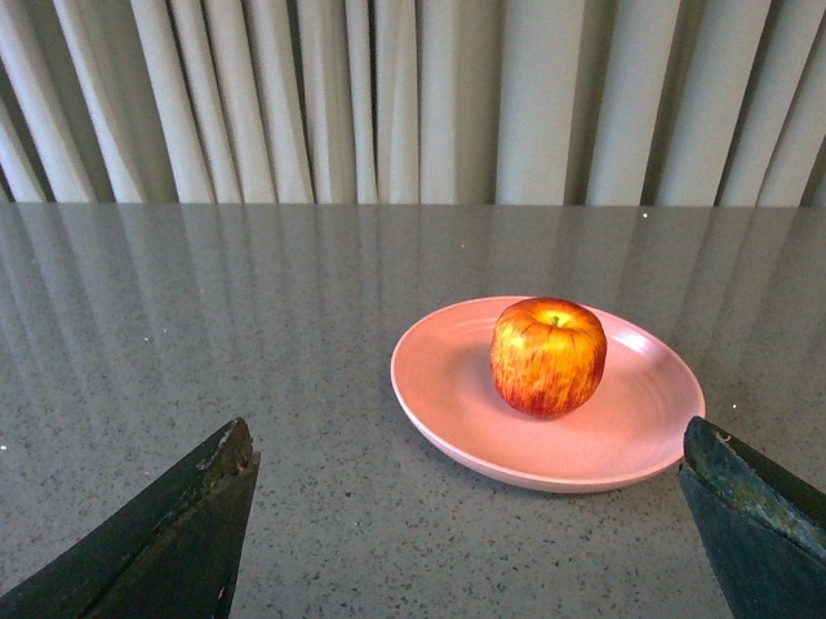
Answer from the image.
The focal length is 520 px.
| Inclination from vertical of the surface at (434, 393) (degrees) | 69 |
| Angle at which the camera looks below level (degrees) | 29 |
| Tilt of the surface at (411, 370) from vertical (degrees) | 47 |
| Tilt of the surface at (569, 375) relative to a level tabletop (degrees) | 83 |
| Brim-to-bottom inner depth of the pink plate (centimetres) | 2.3 |
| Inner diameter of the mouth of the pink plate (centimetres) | 18.7 |
